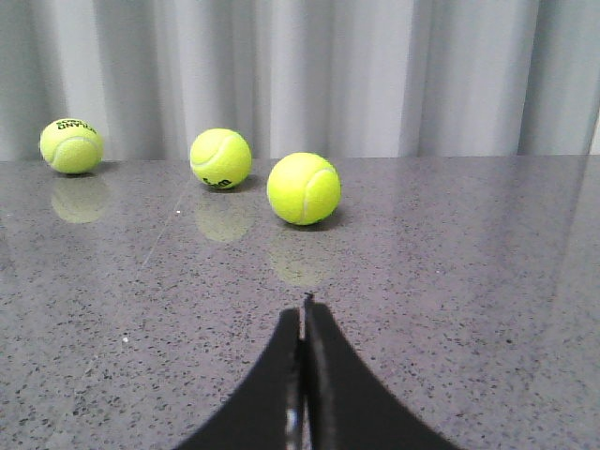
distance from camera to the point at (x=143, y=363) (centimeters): 25.2
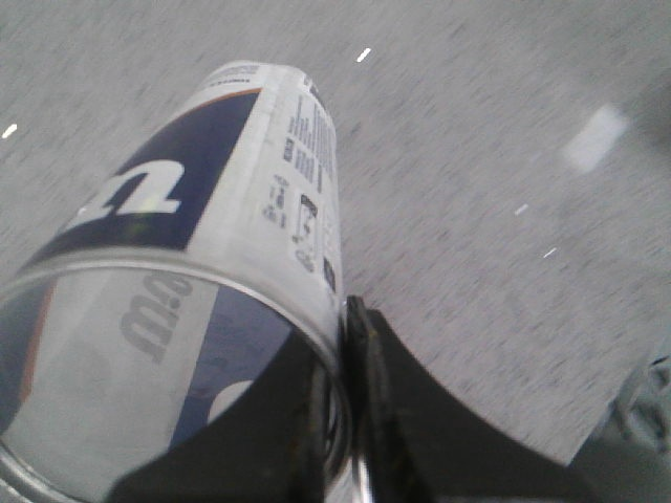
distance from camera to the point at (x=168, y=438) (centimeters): 13.9
